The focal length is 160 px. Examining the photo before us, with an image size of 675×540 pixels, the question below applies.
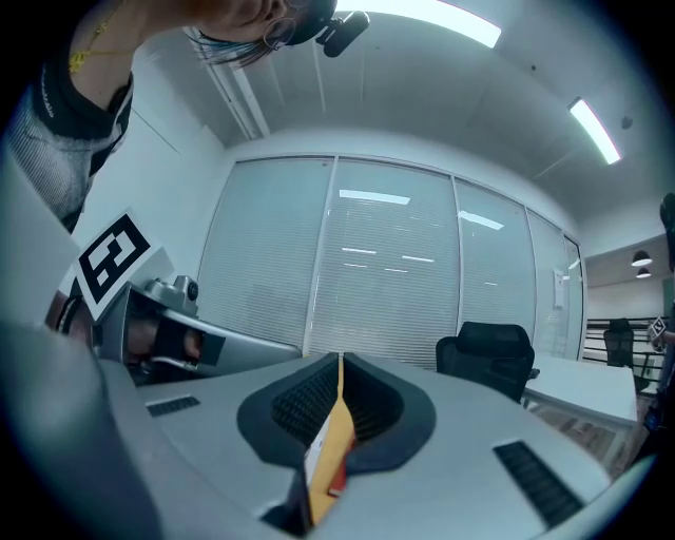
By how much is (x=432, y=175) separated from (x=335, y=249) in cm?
112.5

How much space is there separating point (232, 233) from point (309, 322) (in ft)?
3.097

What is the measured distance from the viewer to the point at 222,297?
3.481ft

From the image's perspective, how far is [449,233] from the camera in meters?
1.102

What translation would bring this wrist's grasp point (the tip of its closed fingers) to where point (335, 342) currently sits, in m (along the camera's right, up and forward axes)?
(-0.022, -0.430, 0.904)

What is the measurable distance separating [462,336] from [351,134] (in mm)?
1796

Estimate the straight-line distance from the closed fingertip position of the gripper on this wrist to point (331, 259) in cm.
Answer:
100.2

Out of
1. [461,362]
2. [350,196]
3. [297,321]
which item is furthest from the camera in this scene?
[350,196]

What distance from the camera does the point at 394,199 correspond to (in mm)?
1155

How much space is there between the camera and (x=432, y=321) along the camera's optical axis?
1006mm

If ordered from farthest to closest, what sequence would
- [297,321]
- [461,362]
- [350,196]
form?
[350,196]
[297,321]
[461,362]

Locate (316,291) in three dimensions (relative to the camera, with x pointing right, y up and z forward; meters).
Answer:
(-0.158, -0.147, 1.070)

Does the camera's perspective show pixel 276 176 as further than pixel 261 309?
Yes

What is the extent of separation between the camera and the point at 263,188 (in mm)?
1195

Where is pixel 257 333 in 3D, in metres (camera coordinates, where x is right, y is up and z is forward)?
(-0.584, -0.453, 1.014)

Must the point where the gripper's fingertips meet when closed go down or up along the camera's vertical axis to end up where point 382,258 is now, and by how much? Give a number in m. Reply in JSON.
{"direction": "up", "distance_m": 0.132}

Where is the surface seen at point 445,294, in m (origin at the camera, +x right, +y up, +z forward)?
(0.770, -0.180, 1.034)

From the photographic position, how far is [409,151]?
121.6 cm

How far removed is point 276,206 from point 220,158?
3.325 feet

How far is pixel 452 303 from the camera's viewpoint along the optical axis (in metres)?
1.020

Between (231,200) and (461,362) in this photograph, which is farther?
(231,200)

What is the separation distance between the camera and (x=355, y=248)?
110.6 centimetres

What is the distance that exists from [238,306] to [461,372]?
1.429 meters

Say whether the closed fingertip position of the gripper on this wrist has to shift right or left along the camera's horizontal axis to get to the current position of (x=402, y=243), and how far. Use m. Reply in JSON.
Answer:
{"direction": "right", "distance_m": 0.458}

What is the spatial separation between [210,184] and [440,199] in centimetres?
211.3

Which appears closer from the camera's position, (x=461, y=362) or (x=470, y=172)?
(x=461, y=362)

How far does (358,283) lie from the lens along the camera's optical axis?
1.071 meters
